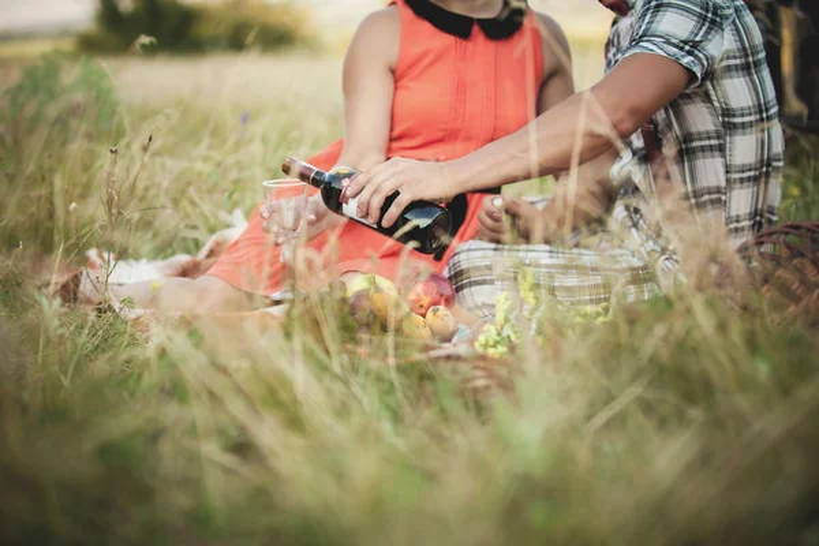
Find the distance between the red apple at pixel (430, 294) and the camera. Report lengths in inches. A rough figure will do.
68
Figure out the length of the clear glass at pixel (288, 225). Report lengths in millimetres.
187
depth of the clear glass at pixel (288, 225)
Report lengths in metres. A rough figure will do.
1.71
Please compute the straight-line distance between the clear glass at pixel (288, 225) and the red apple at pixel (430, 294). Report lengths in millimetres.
247
